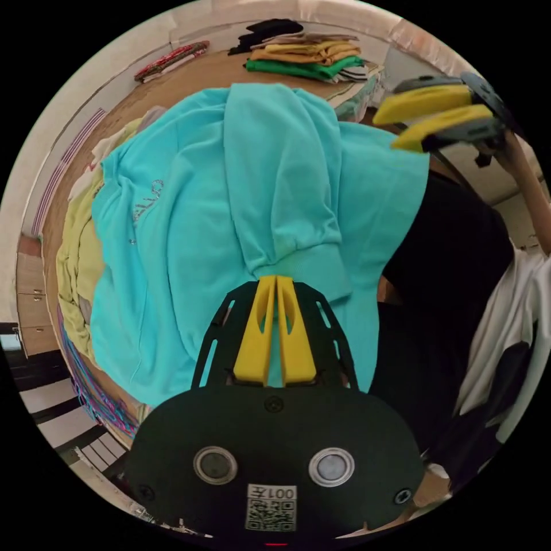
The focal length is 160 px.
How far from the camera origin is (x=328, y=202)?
168mm

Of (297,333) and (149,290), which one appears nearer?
(297,333)

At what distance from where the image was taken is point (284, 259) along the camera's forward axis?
0.555 feet

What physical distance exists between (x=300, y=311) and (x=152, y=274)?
0.156m

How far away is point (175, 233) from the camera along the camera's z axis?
14.7 centimetres

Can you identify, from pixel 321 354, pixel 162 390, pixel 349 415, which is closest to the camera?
pixel 349 415

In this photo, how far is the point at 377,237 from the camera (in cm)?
17.5

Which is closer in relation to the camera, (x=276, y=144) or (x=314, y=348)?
(x=314, y=348)

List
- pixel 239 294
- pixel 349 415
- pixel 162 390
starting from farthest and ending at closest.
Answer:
pixel 162 390 > pixel 239 294 > pixel 349 415

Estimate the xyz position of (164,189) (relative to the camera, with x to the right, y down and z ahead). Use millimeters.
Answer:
(-146, -117, 158)

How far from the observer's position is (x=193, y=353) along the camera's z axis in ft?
0.497

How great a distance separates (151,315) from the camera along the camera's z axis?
0.148 meters

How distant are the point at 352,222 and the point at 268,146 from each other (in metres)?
0.140

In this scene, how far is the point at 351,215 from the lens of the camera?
7.12 inches

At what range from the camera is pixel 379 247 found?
0.178m

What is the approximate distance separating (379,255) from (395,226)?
4.3cm

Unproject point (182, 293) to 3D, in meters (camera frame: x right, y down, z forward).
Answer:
(-0.094, 0.013, 0.142)

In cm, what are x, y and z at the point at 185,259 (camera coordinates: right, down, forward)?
(-9.2, -2.0, 14.5)

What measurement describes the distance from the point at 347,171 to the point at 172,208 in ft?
0.704

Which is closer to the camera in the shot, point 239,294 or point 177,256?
point 239,294

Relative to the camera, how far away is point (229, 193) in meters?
0.160

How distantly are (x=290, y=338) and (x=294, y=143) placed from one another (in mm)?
193

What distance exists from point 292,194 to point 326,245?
0.067 meters
